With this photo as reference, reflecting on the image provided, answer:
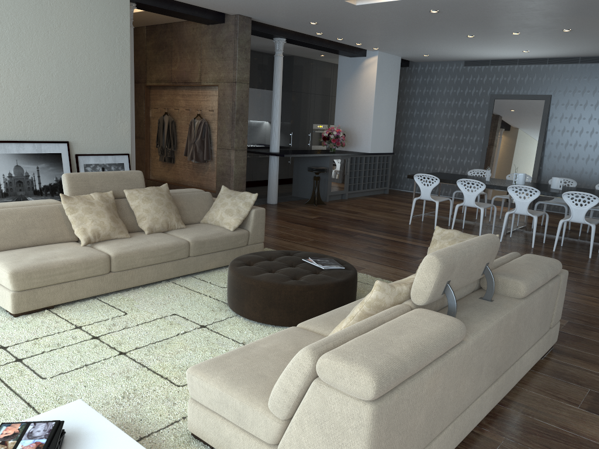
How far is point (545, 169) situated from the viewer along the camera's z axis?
10436mm

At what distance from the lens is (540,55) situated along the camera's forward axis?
9.95 metres

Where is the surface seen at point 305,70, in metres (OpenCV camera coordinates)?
(0.15, -3.66, 12.32)

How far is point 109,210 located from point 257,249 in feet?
5.16

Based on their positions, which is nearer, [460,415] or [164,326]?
[460,415]

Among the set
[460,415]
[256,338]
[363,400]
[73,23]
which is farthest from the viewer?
[73,23]

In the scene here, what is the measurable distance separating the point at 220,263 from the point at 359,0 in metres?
3.86

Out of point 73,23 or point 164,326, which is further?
point 73,23

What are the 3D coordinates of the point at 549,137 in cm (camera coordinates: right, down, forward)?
(497, -174, 1031)

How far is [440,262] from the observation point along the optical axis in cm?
236

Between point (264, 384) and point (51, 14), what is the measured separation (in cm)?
517

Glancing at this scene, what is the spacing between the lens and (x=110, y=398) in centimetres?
273

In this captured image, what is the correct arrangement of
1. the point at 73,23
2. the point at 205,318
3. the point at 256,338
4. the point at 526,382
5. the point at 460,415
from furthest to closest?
the point at 73,23 → the point at 205,318 → the point at 256,338 → the point at 526,382 → the point at 460,415

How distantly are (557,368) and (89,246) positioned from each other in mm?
3719

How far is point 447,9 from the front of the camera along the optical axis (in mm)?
6530

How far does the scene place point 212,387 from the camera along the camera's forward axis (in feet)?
7.41

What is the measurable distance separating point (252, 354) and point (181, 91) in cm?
715

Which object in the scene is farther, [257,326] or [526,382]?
[257,326]

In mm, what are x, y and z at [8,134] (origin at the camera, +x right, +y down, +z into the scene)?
(-3084, -952, 5498)

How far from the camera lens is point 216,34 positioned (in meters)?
7.94

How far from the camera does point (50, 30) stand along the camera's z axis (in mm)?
5641

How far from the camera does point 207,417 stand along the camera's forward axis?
7.62 ft

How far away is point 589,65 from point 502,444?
936 centimetres
